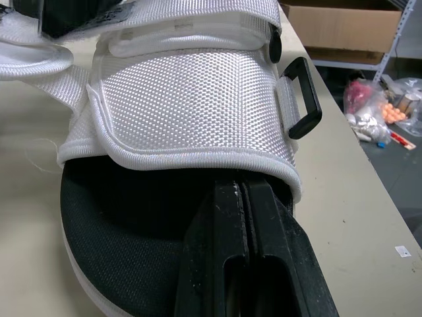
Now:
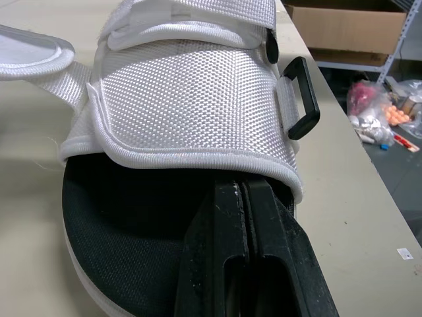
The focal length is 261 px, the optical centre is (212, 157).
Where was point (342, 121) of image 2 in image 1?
[339, 120]
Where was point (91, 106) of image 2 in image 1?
[93, 109]
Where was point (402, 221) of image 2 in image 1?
[400, 219]
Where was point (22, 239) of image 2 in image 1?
[22, 242]
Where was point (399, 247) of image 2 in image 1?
[397, 245]
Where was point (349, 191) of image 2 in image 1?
[347, 190]
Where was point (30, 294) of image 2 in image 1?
[31, 296]
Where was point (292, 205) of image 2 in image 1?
[291, 204]
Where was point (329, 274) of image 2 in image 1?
[328, 272]
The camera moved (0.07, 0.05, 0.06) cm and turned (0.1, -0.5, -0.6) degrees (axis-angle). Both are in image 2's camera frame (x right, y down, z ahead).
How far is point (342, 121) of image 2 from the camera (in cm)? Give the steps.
Same point in image 1: (339, 120)
Lens distortion: small
Without the rotation = (339, 120) rotated by (-0.1, 0.5, 0.6) degrees = (342, 122)
Disparity in y = 122 - 121 = 1 px, too small to triangulate
Estimated depth: about 18.4 cm
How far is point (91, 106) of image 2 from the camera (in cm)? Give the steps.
Same point in image 1: (93, 109)
Lens distortion: small
Without the rotation = (93, 109) rotated by (-0.1, 0.5, 0.6) degrees = (96, 108)
Disparity in x = 96 - 91 = 5 px, too small to triangulate
Estimated depth: about 10.4 cm
